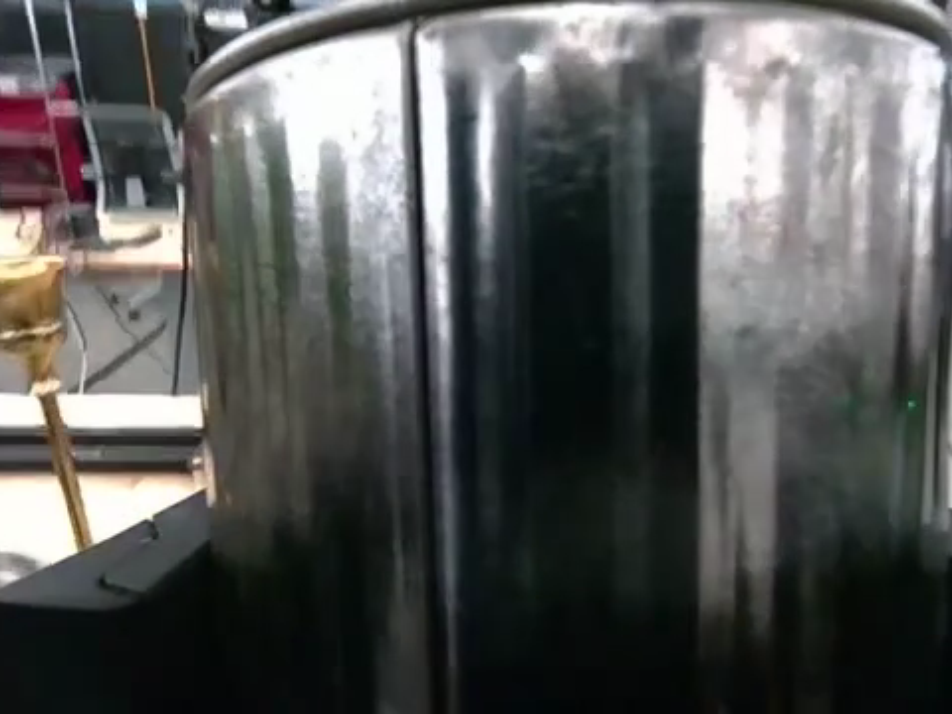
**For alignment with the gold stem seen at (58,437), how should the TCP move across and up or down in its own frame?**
17.3 cm left, 5.4 cm down

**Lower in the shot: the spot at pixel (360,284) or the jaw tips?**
the jaw tips

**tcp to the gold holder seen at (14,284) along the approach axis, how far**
11.1 cm

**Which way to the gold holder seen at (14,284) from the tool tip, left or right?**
left

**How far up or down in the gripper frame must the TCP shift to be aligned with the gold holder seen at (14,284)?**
0.8 cm up

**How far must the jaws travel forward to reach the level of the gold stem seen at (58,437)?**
12.1 cm

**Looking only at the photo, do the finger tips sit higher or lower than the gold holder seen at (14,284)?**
lower

